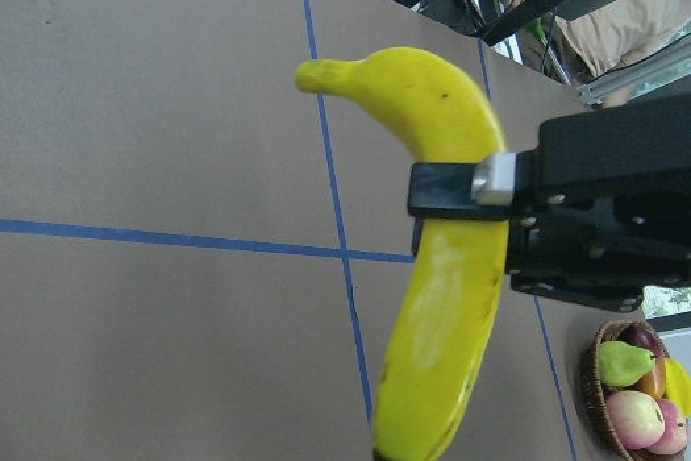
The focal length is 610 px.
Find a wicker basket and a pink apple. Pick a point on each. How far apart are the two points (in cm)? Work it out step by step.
Wicker basket: at (642, 460), depth ~ 90.7 cm
Pink apple: at (671, 443), depth ~ 89.8 cm
Difference in the image plane ~ 4.7 cm
Depth difference = 90.7 - 89.8 = 0.9 cm
Distance = sqrt(difference in the image plane**2 + depth difference**2) = sqrt(4.7**2 + 0.9**2) = 4.8 cm
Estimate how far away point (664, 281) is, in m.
0.288
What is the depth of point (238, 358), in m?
0.547
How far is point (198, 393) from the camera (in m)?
0.511
